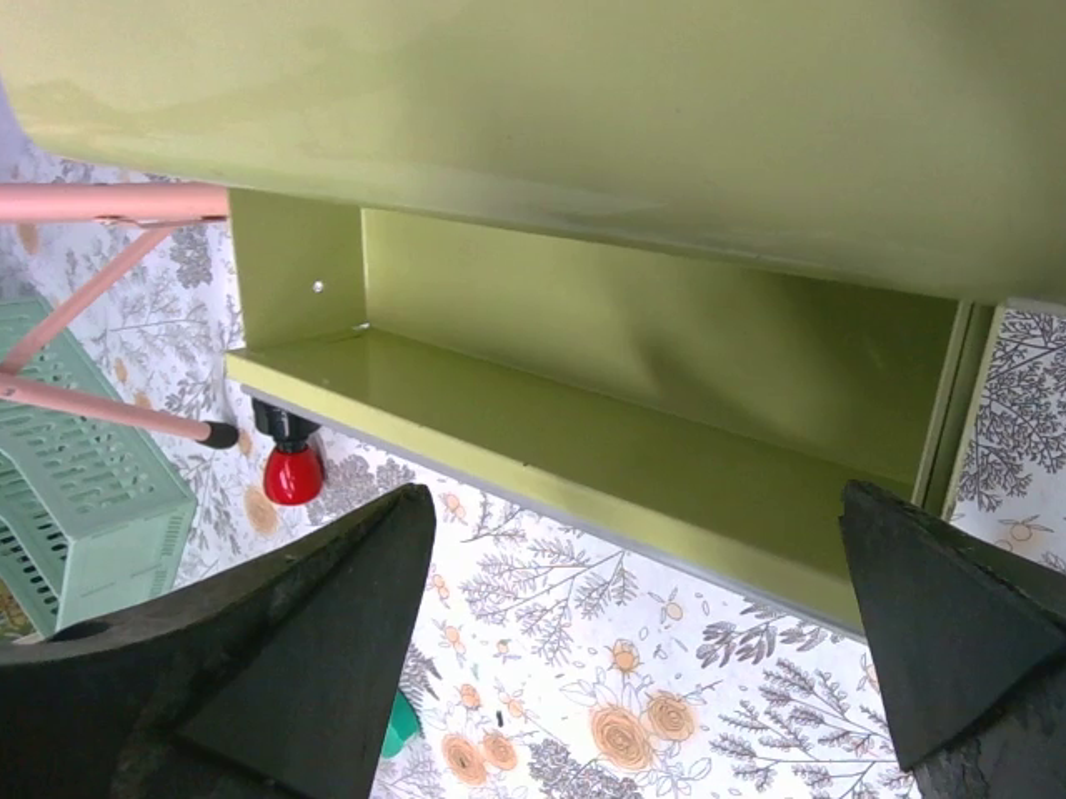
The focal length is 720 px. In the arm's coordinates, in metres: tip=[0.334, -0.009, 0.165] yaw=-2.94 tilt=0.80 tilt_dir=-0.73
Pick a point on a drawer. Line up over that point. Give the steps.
Drawer: at (670, 392)
Spot straight below the gripper: (766, 415)
Offset right in the image: about -0.031 m
Offset up in the image: about 0.002 m
Image right, in the arm's axes = (cos(yaw), sin(yaw)) = (cos(-2.94), sin(-2.94)) = (-0.980, -0.200)
Image up, in the arm's axes = (-sin(yaw), cos(yaw)) = (0.200, -0.980)
Move = offset right * image right + offset up * image up = -0.031 * (-0.980, -0.200) + 0.002 * (0.200, -0.980) = (0.031, 0.004) m
Goal = tip + move = (0.334, -0.009) + (0.031, 0.004) = (0.365, -0.005) m
Length of the move = sqrt(0.031^2 + 0.004^2) = 0.031 m
Already lined up (within 0.02 m)? 0.031 >= 0.02, so no
